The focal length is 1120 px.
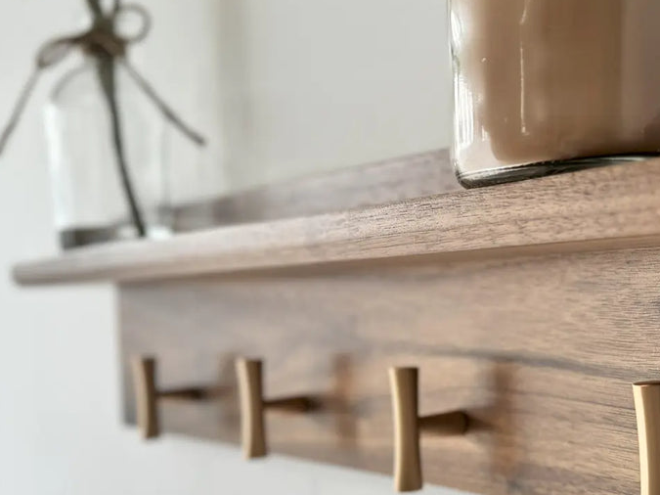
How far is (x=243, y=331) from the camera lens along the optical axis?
2.33 feet

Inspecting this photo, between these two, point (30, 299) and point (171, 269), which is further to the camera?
point (30, 299)

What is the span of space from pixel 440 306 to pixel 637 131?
0.66 ft

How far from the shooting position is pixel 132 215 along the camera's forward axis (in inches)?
30.0

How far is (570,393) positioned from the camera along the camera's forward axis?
464mm

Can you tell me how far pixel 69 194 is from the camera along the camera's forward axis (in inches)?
31.6

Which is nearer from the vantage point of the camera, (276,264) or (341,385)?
(276,264)

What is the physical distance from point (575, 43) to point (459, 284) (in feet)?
0.63

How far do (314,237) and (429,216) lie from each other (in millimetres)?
74

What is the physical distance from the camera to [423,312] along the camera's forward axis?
554mm

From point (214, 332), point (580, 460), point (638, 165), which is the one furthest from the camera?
point (214, 332)

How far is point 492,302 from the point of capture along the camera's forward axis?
509 mm

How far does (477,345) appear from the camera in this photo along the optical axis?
1.70 feet

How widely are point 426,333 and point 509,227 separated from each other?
208 mm

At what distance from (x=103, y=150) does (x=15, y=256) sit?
1.06ft

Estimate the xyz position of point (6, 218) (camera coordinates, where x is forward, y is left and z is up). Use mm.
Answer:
(1098, 301, 26)

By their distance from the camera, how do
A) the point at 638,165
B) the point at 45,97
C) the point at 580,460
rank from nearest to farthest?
1. the point at 638,165
2. the point at 580,460
3. the point at 45,97

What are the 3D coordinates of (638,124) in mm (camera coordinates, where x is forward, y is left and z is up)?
(358, -99, 40)

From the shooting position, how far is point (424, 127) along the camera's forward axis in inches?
22.8

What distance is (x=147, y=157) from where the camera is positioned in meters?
0.79

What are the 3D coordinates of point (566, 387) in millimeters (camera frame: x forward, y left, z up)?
(466, -100, -59)

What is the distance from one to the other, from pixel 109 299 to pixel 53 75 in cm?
21

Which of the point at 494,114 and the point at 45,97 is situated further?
the point at 45,97
